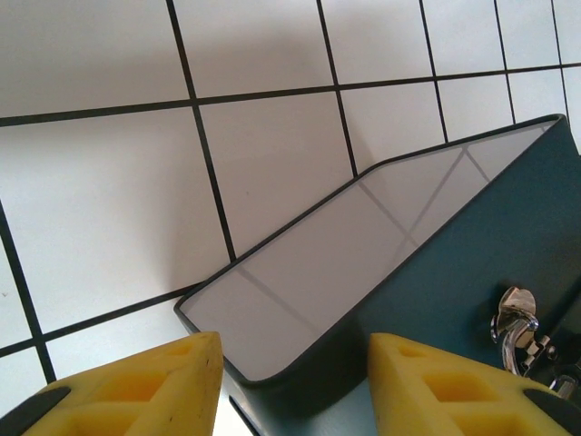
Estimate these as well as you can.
Q1. Can you tell if point (228, 421) is closer to the camera than point (103, 151)? Reply YES or NO.
A1. NO.

Q2. Could you estimate how far the box seen at (472, 244) is from the camera? Roughly is fine. Spell it out.
A2. Eleven centimetres.

Q3. For point (463, 212) and point (46, 83), whose distance to the camera is larger?
A3. Point (46, 83).

Q4. Depth of point (310, 368) from the viewer? Roughly is fine. Spell it out.
A4. Nine centimetres.

Q5. what is the distance from camera to point (232, 225) minus the distance to point (534, 215)
Roughly is fine. Spell it out.
A5. Eight centimetres.

Q6. Distance between point (46, 83) and the box seen at (472, 244) please
Roughly is fine. Spell it out.
A6. Nineteen centimetres.

